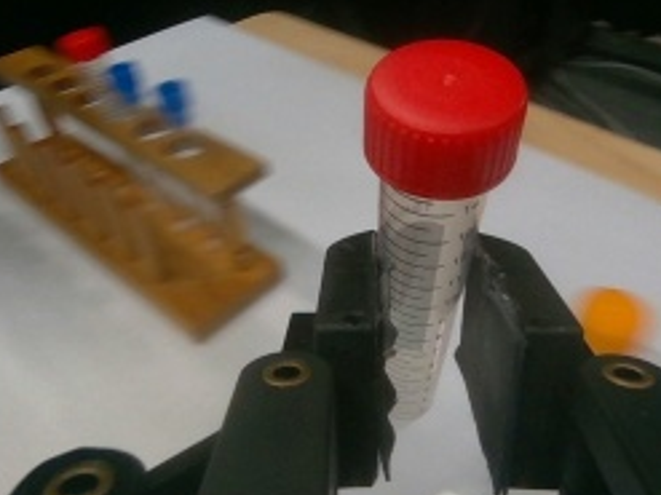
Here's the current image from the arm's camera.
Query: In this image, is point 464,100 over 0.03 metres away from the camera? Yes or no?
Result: yes
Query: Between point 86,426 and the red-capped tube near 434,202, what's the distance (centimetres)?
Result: about 27.4 centimetres
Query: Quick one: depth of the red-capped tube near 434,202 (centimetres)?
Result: about 6.9 centimetres
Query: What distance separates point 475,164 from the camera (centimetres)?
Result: about 6.3 centimetres
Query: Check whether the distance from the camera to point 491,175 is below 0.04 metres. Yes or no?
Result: no
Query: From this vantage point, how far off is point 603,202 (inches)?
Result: about 15.6 inches
